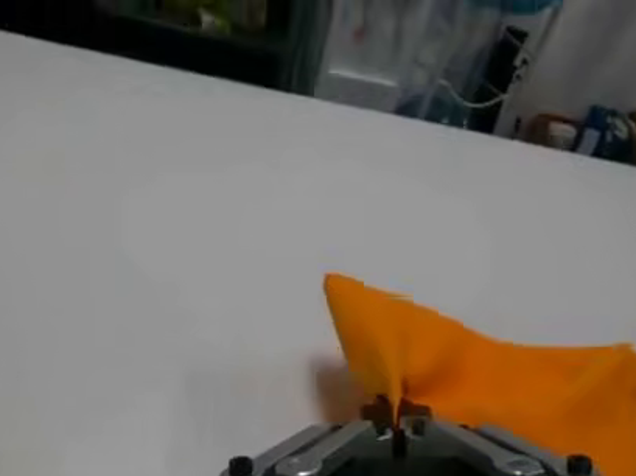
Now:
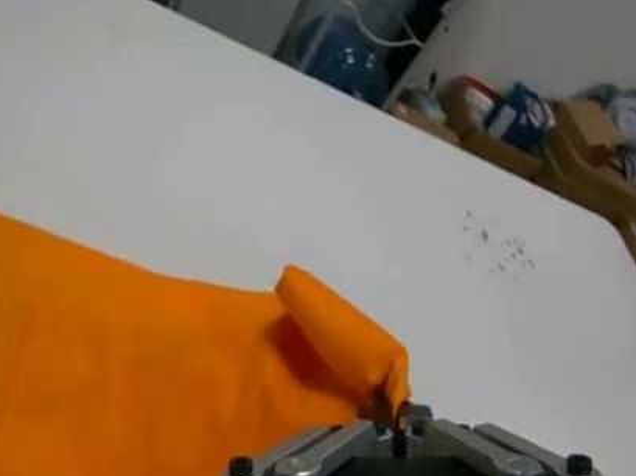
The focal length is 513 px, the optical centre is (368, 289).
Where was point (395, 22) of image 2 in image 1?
[474, 86]
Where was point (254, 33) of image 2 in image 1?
hidden
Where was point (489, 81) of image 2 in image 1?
[564, 113]
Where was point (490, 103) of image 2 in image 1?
[573, 130]
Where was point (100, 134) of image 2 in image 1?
[487, 217]
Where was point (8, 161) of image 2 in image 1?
[468, 244]
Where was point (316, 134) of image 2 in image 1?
[576, 186]
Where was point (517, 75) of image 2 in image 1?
[588, 101]
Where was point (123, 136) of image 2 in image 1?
[497, 215]
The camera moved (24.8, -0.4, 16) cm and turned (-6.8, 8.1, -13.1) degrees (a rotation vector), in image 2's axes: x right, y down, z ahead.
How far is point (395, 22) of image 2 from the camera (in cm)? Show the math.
In image 1: (474, 86)
Lens distortion: small
Without the rotation = (474, 86) rotated by (6.8, -8.1, 13.1) degrees = (455, 41)
Disparity in x = 455 - 395 = 60 px
Pixels from centre = 455 - 368 = 87 px
Depth = (focal length * move right - pixels from centre * move ahead) / disparity = (513 * 24.8 - 87 * 16) / 60 = (12722.4 - 1392) / 60 = 11330.4 / 60 = 188.8 cm
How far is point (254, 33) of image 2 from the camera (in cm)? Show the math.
In image 1: hidden, so can't triangulate
Depth ≈ 150.1 cm
